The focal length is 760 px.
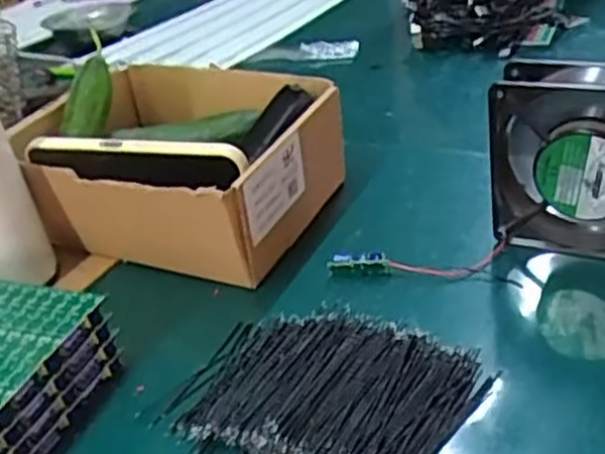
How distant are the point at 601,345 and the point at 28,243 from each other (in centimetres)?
41.0

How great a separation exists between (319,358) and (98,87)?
304mm

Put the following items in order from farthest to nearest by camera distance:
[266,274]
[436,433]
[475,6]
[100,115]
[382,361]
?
[475,6] → [100,115] → [266,274] → [382,361] → [436,433]

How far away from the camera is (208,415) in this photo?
41.7cm

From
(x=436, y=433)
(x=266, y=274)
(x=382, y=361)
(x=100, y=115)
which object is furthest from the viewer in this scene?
(x=100, y=115)

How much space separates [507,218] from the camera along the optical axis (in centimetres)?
51.2

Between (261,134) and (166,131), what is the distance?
78mm

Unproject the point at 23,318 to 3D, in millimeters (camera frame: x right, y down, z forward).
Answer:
(-161, 53, 450)

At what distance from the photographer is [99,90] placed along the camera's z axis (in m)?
0.606

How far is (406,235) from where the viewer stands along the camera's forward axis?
1.813ft

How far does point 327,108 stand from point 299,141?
0.056 metres

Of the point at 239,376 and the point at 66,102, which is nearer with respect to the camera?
the point at 239,376

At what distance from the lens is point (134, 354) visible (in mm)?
483

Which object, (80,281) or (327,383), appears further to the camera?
(80,281)

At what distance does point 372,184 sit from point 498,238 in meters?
0.134

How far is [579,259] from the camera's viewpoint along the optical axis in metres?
0.495

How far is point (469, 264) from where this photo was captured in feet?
1.645

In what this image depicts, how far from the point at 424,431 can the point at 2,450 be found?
21.5cm

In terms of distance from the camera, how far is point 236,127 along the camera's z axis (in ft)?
2.011

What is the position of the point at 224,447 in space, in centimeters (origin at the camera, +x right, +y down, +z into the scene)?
(-4.1, 11.6, 40.3)

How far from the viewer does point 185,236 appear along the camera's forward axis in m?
0.517

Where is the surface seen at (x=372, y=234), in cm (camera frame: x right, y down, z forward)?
(5.1, 0.6, 55.8)

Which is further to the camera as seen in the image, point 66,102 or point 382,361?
point 66,102
